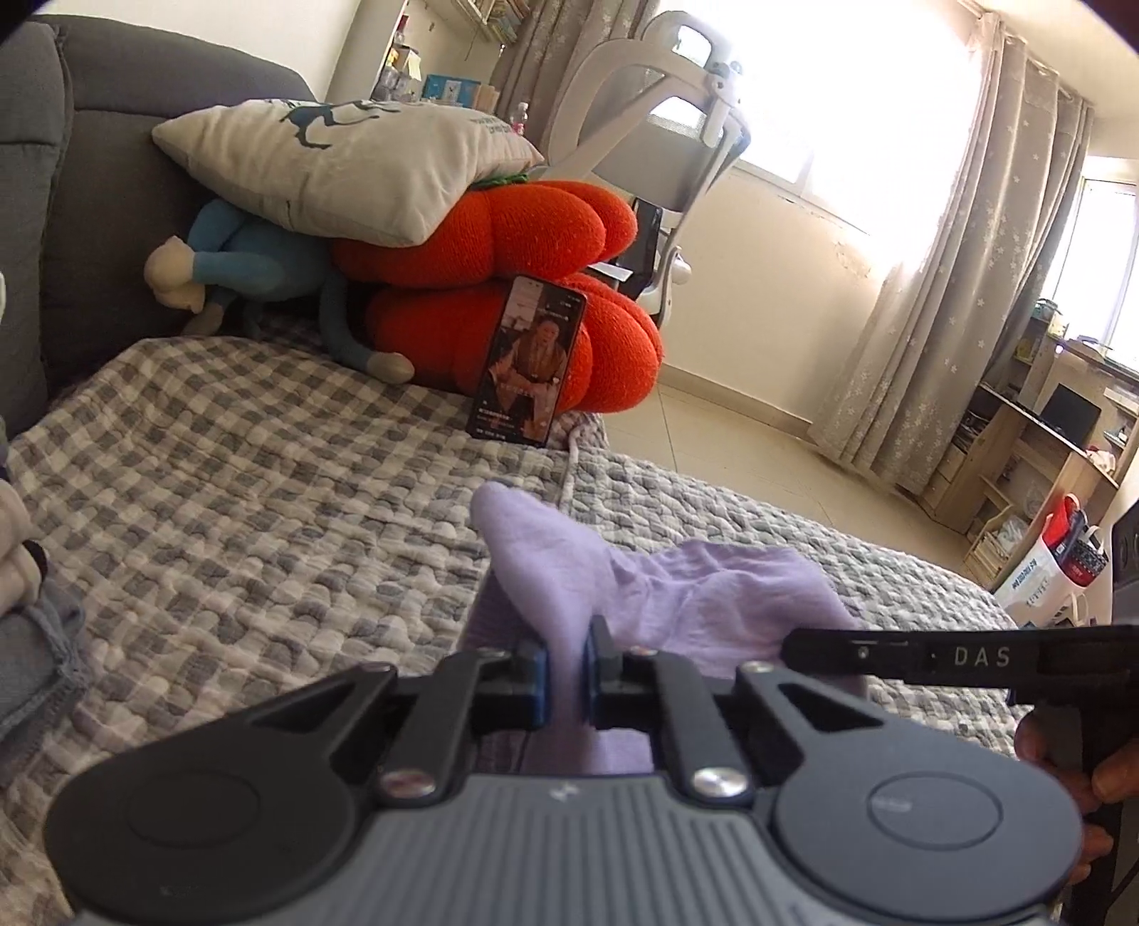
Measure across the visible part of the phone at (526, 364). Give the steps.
Physical size ≈ 7.6 cm
Edge pixels: (488, 353), (565, 376)
Size in pixels = √((565 - 488)² + (376 - 353)²) = 80 px
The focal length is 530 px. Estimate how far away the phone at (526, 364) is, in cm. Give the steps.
Distance = focal length × physical size / size in pixels = 530 × 7.6 / 80 = 50.4 cm
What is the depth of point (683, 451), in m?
1.749
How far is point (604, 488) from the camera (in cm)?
44.9
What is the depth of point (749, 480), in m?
1.730
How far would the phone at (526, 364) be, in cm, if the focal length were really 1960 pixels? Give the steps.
Distance = focal length × physical size / size in pixels = 1960 × 7.6 / 80 = 186.2 cm
